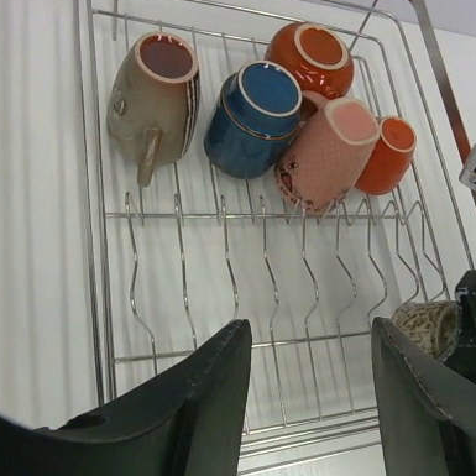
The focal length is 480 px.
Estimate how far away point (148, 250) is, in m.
0.373
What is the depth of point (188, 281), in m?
0.381
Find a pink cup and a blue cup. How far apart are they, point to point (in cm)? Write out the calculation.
Pink cup: pixel (320, 166), depth ≈ 37.4 cm
Blue cup: pixel (255, 120), depth ≈ 34.9 cm
Gap across the image ≈ 5.6 cm
Depth gap = 37.4 - 34.9 = 2.5 cm
Straight-line distance = sqrt(gap across the image^2 + depth gap^2) = sqrt(5.6^2 + 2.5^2) = 6.1 cm
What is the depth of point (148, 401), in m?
0.084
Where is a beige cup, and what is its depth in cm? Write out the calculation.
Location: (153, 106)
Edges: (138, 166), (171, 35)
Apparent size = sqrt((171 - 138)^2 + (166 - 35)^2) = 135 px
Physical size ≈ 9.5 cm
Depth = focal length * physical size / apparent size = 480 * 9.5 / 135 = 33.8 cm
